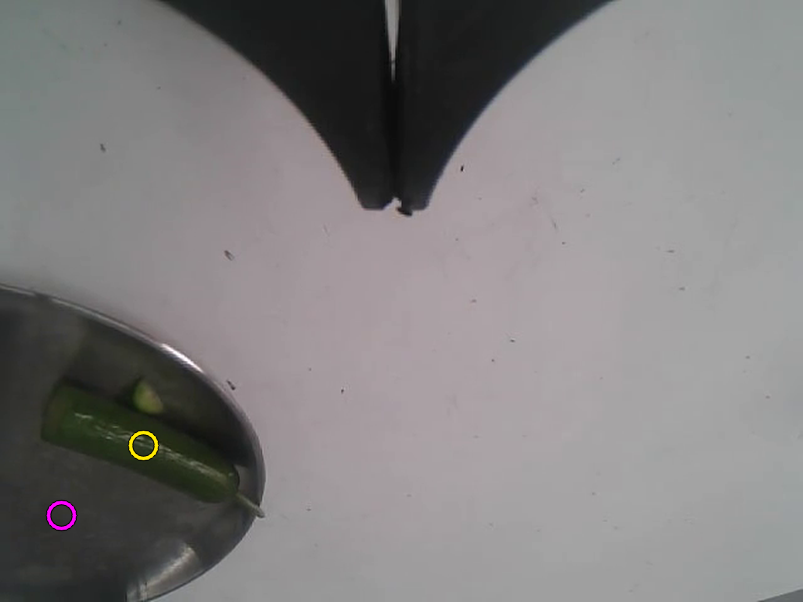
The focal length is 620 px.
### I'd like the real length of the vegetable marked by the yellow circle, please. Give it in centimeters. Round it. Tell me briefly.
Best guess, 9 cm.

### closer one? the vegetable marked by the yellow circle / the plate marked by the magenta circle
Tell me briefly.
The vegetable is closer to the camera.

